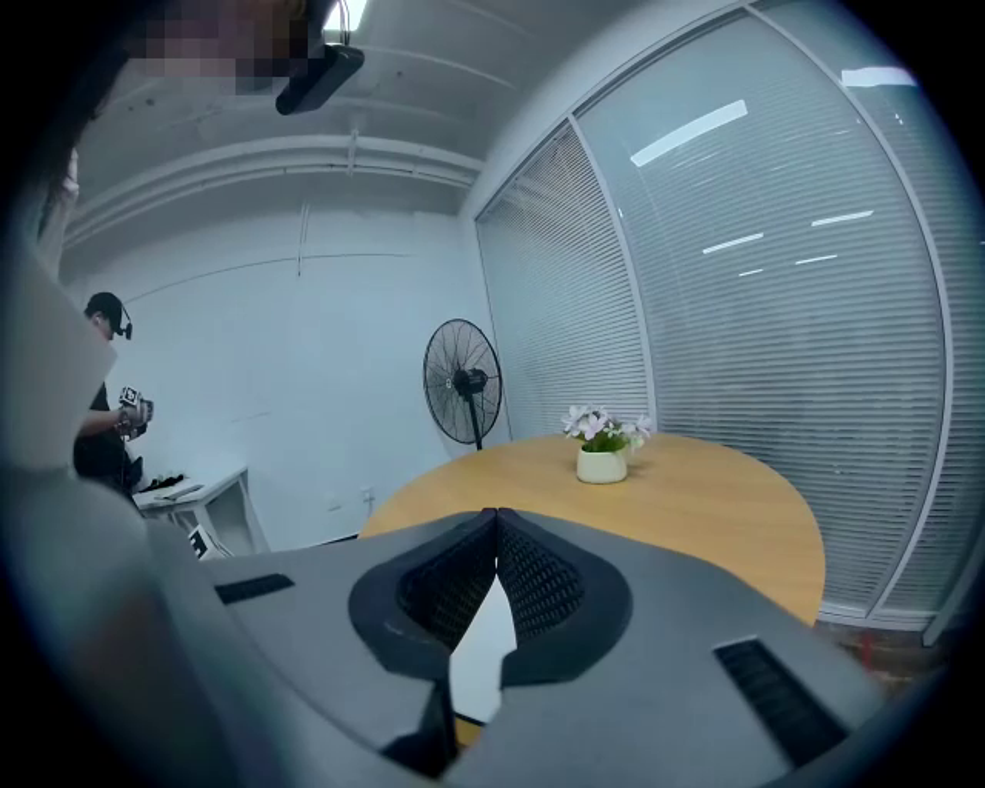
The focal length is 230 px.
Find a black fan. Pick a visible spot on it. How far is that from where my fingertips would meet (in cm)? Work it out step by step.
Where the fingertips would meet: pixel (482, 503), depth ≈ 10.7 cm
Black fan: pixel (464, 382), depth ≈ 143.8 cm
Ahead = object depth - fingertip depth = 143.8 - 10.7 = 133.1 cm
Right of the fingertips ≈ -19.6 cm
Down from the fingertips ≈ -12.7 cm
Distance = √(ahead² + right² + down²) = √(133.1² + (-19.6)² + (-12.7)²) = 135.1 cm
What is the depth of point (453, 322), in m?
1.402
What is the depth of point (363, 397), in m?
1.469
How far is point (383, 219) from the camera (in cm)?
154.6
